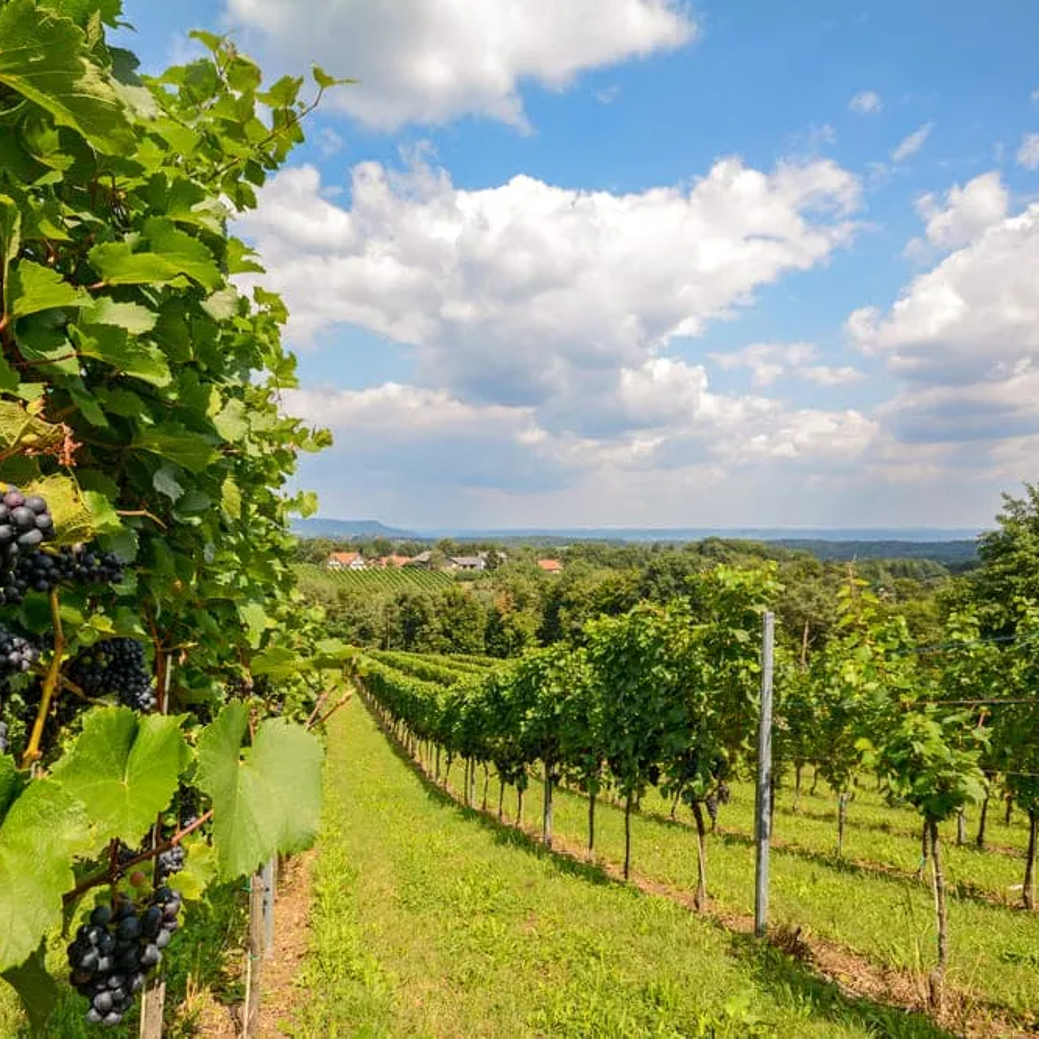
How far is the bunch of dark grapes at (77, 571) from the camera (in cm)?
123.6
